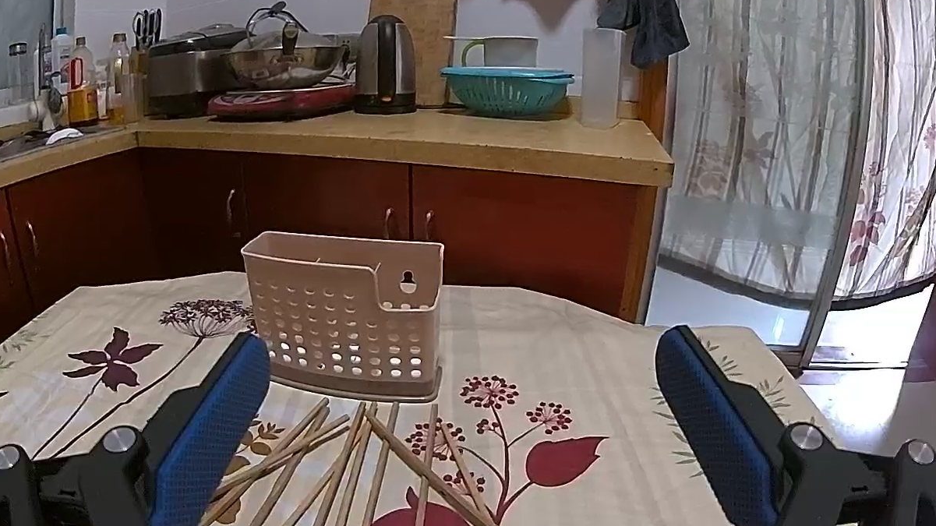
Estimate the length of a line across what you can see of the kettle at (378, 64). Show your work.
Actual span ≈ 13.6 cm
Edges: (357, 64), (415, 64)
Span in the image = 415 − 357 = 58 px
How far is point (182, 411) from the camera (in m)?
0.076
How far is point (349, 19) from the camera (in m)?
1.324
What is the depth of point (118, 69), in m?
1.060
